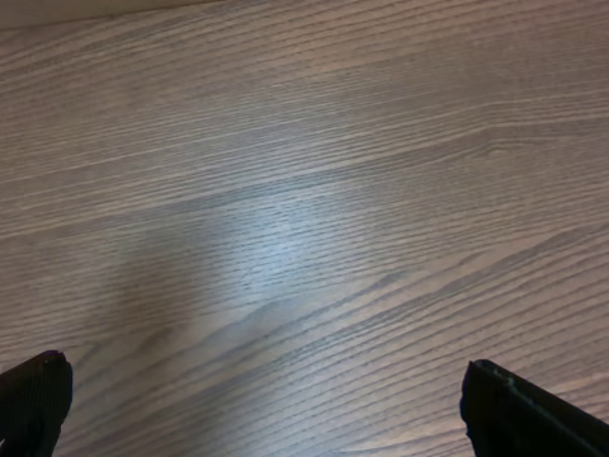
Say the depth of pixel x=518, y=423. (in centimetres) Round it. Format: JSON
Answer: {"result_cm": 8}
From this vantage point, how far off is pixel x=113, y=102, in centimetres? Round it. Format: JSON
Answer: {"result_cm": 32}
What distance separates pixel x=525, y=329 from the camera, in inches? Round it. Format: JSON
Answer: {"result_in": 14}
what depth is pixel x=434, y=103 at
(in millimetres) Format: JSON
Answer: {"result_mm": 371}
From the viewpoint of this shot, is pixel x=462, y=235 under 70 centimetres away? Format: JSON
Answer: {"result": true}
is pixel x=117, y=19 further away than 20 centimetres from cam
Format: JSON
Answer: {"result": true}
